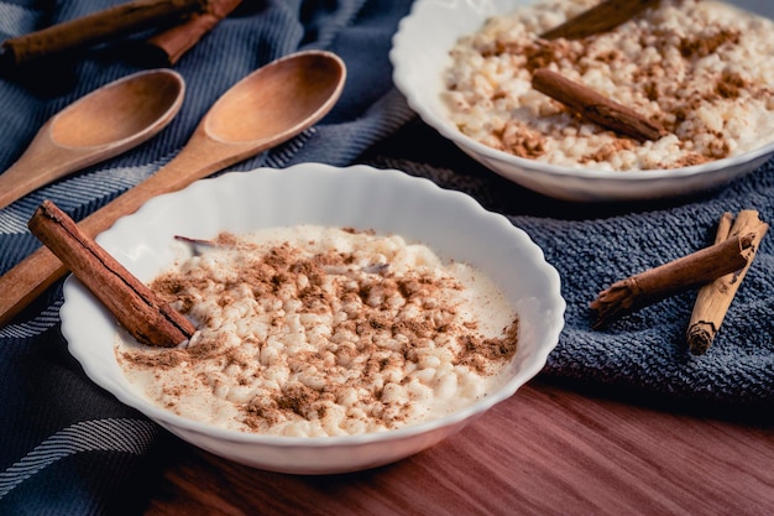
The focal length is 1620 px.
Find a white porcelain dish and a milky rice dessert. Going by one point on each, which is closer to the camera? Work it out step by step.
White porcelain dish: at (320, 208), depth ≈ 58.6 cm
Milky rice dessert: at (324, 333), depth ≈ 52.9 cm
Comparison: 52.9 < 58.6
Closer: milky rice dessert
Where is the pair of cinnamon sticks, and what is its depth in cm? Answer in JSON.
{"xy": [690, 275], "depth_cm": 55.8}
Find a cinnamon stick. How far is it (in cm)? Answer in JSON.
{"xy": [110, 280], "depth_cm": 52.4}
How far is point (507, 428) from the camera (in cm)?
53.4
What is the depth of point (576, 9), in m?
0.72
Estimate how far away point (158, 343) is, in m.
0.53
